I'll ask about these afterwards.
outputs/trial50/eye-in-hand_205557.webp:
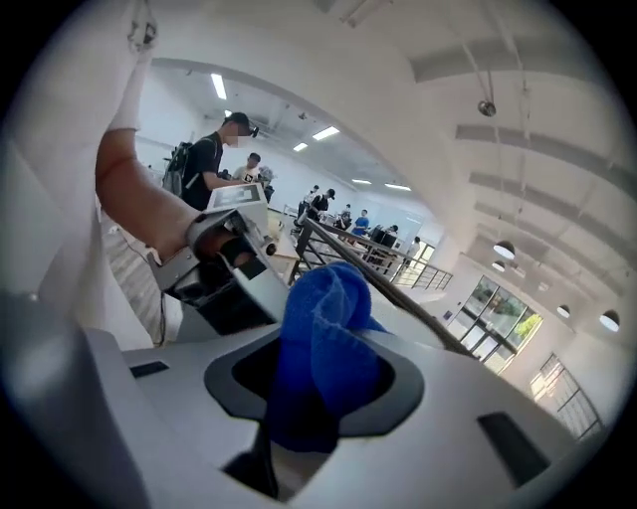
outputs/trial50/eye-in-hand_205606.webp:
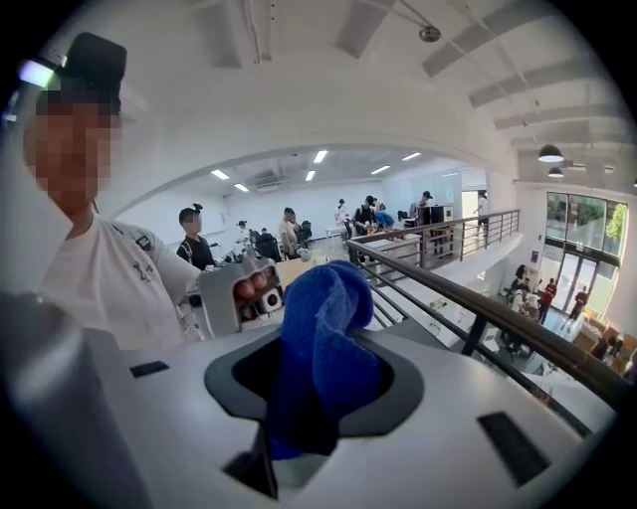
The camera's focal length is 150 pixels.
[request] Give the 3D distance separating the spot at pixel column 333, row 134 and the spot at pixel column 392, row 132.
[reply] The distance is about 2.8 ft.
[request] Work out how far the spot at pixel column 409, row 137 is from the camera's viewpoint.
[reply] Maybe 5.3 ft.
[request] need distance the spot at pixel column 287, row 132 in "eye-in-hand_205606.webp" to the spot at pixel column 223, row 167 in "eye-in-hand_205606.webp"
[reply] About 2.7 ft.
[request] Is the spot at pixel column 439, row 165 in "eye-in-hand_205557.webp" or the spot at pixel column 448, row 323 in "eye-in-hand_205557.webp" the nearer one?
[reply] It's the spot at pixel column 439, row 165 in "eye-in-hand_205557.webp".
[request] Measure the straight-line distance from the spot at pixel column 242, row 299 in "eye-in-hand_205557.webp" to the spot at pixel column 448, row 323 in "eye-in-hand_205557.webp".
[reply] They're about 26.5 ft apart.
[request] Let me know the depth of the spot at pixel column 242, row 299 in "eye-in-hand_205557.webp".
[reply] Somewhere near 0.5 ft.
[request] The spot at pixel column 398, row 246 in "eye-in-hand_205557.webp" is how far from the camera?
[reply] Maybe 11.2 ft.
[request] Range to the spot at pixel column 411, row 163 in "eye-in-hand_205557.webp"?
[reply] I'd say 6.3 ft.
